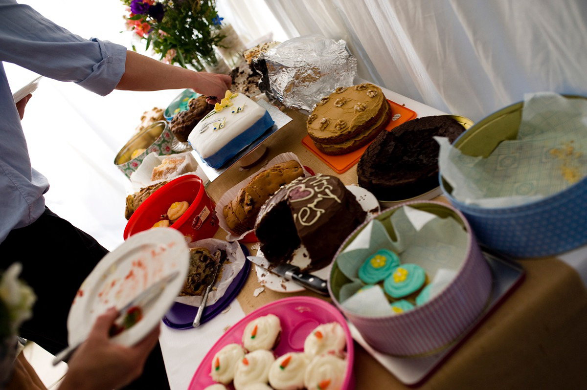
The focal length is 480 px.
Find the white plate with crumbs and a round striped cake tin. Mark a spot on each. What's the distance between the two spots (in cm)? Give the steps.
White plate with crumbs: at (131, 282), depth ≈ 63.4 cm
Round striped cake tin: at (432, 313), depth ≈ 58.8 cm
Offset across the image ≈ 38.3 cm
Depth offset = 63.4 − 58.8 = 4.6 cm
Distance = √(offset across the image² + depth offset²) = √(38.3² + 4.6²) = 38.6 cm
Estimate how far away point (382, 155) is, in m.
0.936
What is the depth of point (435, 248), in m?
0.705
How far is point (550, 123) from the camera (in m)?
0.707
